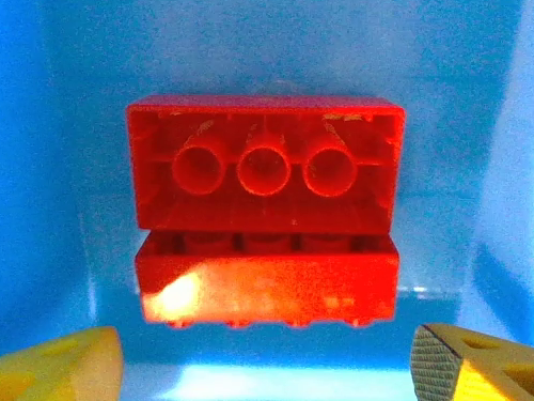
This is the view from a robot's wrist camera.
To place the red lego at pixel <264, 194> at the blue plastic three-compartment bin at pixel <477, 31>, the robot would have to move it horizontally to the right in the image.
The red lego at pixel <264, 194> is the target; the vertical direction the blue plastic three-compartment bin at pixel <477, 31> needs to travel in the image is down.
